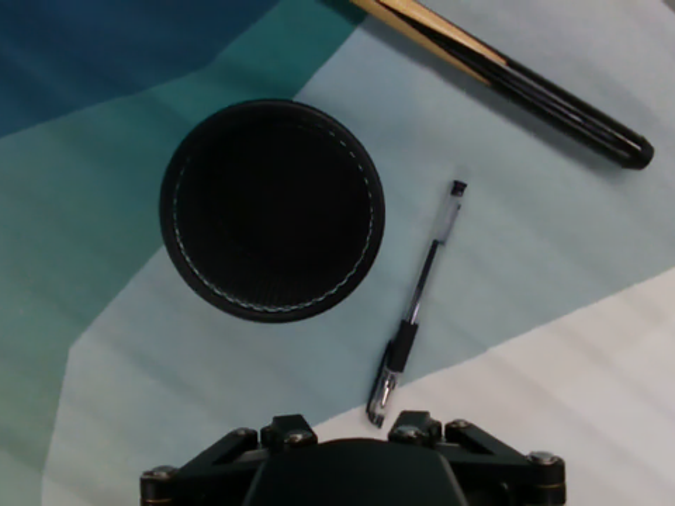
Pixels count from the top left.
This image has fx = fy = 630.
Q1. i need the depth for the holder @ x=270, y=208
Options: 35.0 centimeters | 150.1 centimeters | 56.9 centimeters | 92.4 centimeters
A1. 35.0 centimeters

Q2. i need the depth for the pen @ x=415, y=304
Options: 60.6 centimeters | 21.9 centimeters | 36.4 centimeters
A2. 36.4 centimeters

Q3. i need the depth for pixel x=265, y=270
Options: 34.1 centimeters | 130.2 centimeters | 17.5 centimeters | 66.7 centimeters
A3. 34.1 centimeters

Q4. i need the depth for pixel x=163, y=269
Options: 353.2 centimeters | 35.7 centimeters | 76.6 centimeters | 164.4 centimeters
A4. 35.7 centimeters

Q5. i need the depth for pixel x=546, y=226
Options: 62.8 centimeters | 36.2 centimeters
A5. 36.2 centimeters

